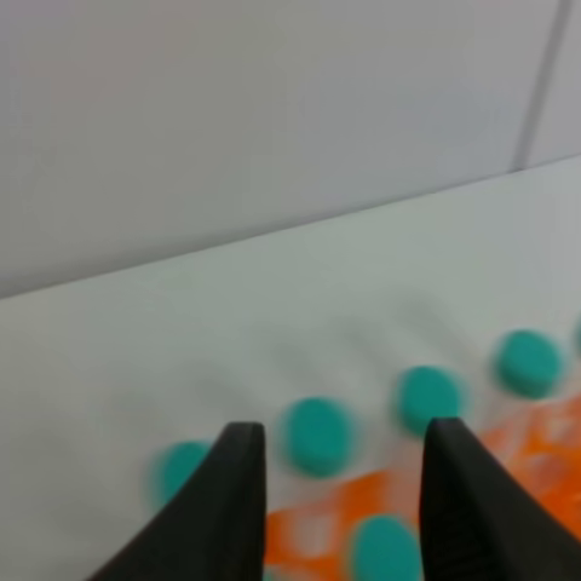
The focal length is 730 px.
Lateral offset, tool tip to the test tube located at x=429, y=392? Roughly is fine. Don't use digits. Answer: twenty-seven millimetres right
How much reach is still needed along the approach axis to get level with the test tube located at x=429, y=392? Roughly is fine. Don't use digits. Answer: eighty-four millimetres
